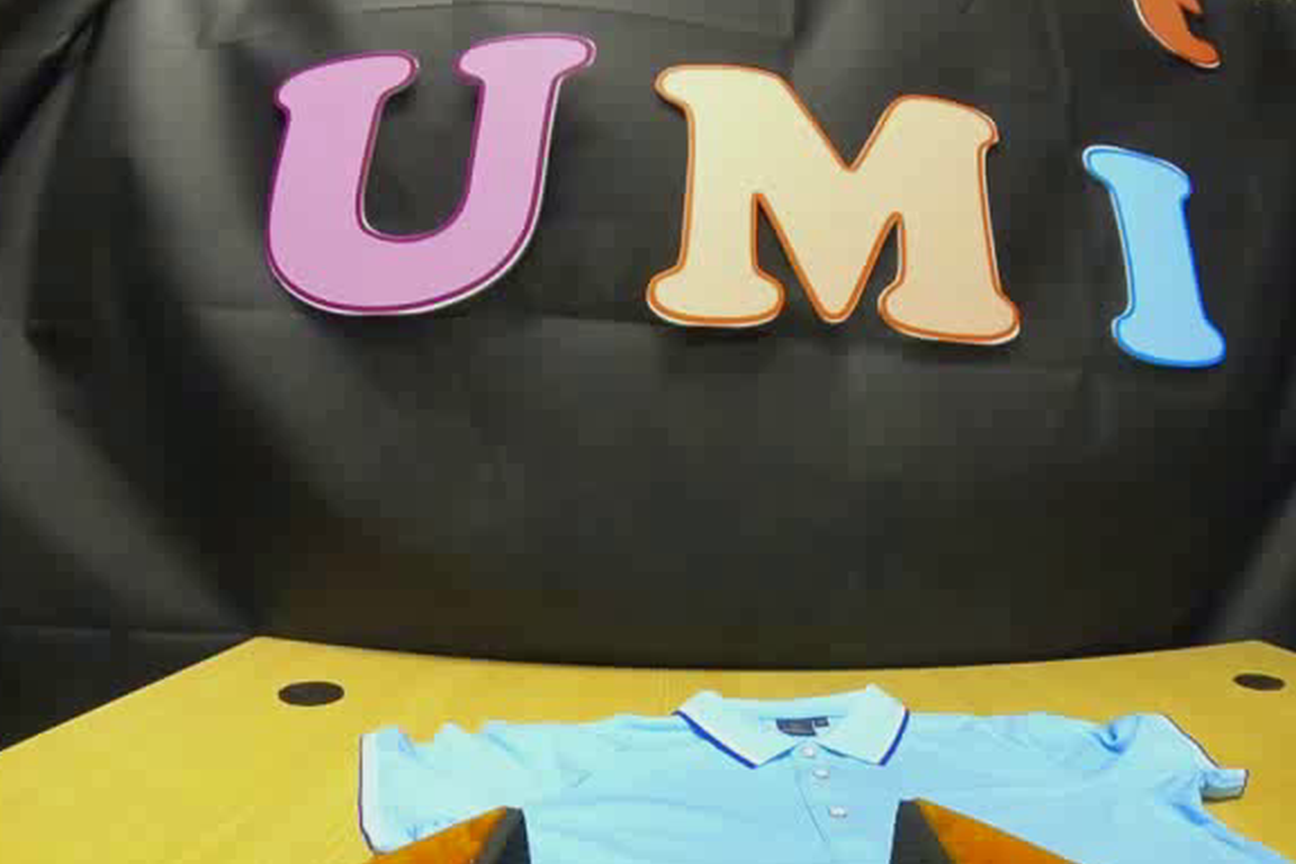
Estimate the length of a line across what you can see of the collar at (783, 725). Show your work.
Physical span ≈ 15.3 cm
Opposite edges: (689, 725), (905, 725)
Span in the image = 905 − 689 = 216 px
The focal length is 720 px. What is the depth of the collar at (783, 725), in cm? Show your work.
Distance = focal length × physical span ÷ span in the image = 720 × 15.3 ÷ 216 = 51.0 cm
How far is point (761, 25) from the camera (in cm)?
56.9
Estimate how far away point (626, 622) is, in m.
0.637
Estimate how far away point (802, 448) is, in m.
0.614
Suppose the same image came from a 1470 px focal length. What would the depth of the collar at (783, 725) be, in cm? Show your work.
Distance = focal length × physical span ÷ span in the image = 1470 × 15.3 ÷ 216 = 104.1 cm
